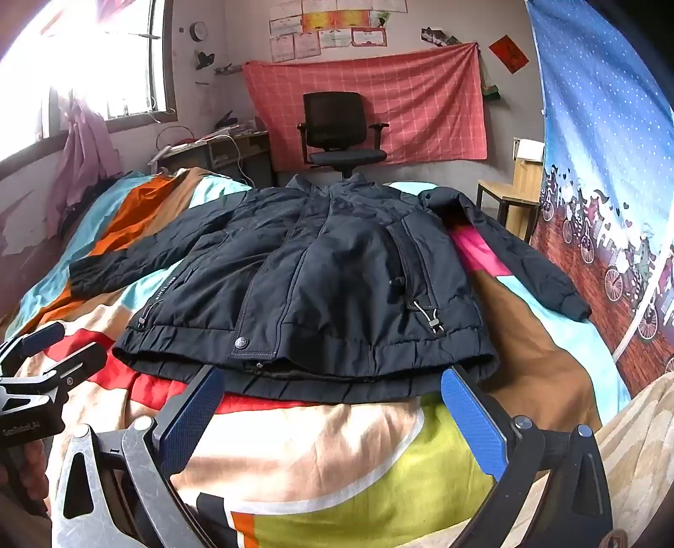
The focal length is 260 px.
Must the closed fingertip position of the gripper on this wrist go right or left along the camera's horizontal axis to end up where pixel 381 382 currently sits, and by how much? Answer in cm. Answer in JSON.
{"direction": "right", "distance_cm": 4.6}

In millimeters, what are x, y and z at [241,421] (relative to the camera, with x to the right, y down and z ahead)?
(-86, 121, 211)

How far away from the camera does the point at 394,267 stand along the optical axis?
331mm

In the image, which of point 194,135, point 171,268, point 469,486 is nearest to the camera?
point 469,486

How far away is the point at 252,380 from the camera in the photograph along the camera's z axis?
0.828 ft

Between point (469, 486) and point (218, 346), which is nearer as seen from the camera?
point (469, 486)

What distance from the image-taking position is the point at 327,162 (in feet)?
4.728

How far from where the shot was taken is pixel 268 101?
1.604 m

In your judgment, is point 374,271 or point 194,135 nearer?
point 374,271

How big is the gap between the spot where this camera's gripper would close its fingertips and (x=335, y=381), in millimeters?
132

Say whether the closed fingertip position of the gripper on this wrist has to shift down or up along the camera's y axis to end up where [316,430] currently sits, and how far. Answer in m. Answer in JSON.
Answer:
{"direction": "down", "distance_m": 0.086}

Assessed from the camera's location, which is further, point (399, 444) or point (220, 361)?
point (220, 361)

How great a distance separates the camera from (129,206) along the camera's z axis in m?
0.631

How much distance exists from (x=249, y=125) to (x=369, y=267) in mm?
1992

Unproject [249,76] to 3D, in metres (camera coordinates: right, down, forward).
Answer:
(-0.679, -1.738, 1.459)

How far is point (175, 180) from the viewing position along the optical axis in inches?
31.43

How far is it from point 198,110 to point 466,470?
2120mm

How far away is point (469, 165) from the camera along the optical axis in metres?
1.826

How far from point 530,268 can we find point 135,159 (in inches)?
60.69

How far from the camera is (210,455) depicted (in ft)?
0.570

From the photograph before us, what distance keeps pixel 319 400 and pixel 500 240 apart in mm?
379

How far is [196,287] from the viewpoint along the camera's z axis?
309 millimetres

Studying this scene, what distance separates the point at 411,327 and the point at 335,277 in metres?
0.104

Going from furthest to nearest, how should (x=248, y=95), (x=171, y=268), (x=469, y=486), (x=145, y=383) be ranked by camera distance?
(x=248, y=95) > (x=171, y=268) > (x=145, y=383) > (x=469, y=486)

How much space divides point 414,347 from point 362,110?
6.454 feet

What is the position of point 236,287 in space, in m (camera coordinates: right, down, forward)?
(-0.121, -0.006, 0.306)

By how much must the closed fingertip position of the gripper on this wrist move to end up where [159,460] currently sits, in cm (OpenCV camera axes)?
(-5.4, 1.4, -7.7)
